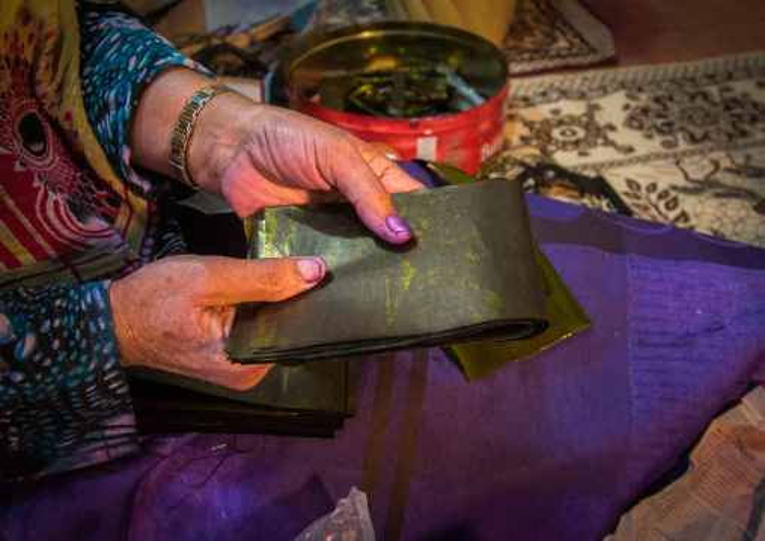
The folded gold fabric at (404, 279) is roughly seven centimetres across.
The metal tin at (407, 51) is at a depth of seventy-eight centimetres.
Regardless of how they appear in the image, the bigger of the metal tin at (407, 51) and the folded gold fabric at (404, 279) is the metal tin.
